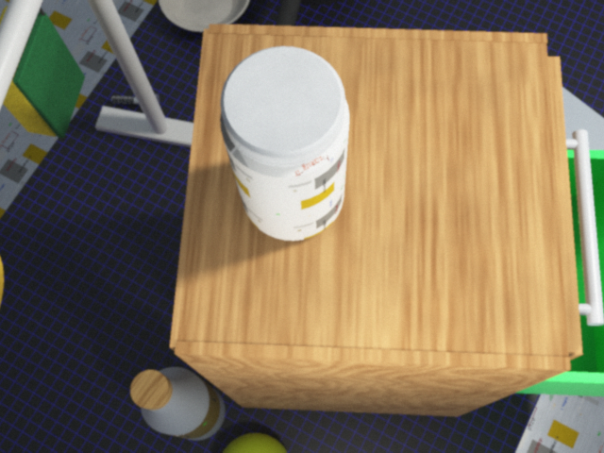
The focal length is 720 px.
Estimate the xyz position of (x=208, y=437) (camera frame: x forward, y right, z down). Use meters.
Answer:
(0.779, -0.101, 0.228)

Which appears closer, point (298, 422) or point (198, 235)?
point (198, 235)

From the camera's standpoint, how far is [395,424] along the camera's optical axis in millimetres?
780

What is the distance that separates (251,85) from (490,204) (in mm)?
190

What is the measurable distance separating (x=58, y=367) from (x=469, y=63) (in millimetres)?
570

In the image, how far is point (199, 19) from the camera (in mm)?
949

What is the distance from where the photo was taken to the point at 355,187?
18.22 inches

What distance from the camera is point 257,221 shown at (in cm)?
43.5

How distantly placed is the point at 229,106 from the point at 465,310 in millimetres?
195

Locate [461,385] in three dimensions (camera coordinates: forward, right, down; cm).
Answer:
(51.6, 11.5, 11.5)

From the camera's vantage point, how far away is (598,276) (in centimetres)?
50.2

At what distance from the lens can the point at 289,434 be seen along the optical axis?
2.558ft

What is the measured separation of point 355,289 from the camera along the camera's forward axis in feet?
1.447

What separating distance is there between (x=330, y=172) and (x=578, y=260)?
0.418 meters

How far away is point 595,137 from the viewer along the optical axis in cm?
85.3

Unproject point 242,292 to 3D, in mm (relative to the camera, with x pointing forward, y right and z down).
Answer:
(443, -37, 40)

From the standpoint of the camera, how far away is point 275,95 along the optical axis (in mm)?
343

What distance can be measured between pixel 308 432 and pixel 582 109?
503 millimetres

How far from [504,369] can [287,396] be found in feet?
0.885
